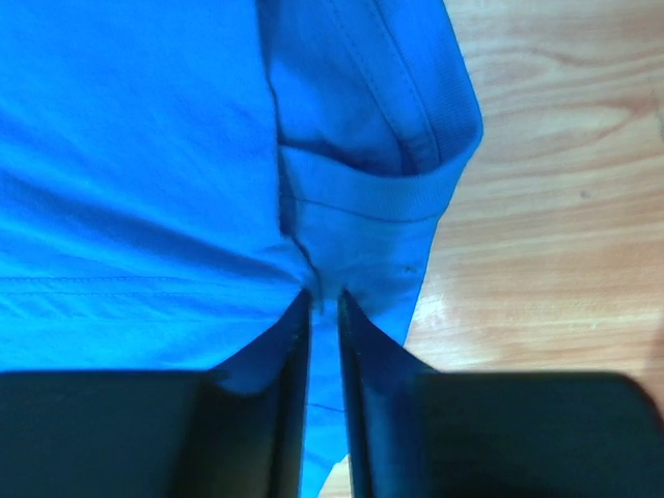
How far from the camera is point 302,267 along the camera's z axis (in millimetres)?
139

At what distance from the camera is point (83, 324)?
0.163 m

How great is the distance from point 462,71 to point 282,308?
100 mm

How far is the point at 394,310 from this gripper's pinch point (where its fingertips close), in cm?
2.7

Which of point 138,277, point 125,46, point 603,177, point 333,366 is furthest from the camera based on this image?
point 333,366

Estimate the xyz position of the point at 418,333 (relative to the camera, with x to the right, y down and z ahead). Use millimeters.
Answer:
(38, 36, 166)

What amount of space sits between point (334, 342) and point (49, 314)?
4.53 inches

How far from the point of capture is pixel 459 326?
6.43 inches

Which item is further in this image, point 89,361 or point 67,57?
point 89,361

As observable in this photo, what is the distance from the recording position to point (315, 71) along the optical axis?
0.100m

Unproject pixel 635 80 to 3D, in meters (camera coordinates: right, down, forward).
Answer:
(0.082, -0.044, 0.105)

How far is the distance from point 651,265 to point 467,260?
0.066 meters

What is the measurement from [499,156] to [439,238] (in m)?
0.033

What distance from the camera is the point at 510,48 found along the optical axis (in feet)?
0.332

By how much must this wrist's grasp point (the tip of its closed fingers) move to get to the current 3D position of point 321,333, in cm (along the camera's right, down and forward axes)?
(-0.1, 1.4, 1.2)

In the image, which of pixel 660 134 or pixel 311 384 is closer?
pixel 660 134

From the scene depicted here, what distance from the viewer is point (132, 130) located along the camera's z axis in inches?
4.39

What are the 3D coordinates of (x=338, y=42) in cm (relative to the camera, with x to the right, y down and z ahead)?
(0.3, -5.0, 9.6)

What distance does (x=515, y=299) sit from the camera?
154 millimetres

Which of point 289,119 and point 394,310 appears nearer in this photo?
point 289,119

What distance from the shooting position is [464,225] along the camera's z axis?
134mm

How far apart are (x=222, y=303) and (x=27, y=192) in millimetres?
72

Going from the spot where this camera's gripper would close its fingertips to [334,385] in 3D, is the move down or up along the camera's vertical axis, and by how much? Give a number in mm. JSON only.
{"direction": "down", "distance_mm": 42}

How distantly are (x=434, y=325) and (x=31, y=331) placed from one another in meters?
0.168

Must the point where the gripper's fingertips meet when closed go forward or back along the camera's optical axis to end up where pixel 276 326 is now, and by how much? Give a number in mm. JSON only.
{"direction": "back", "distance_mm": 41}

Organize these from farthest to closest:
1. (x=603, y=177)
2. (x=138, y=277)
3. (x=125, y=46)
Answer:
(x=138, y=277), (x=603, y=177), (x=125, y=46)

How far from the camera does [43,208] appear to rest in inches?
4.96
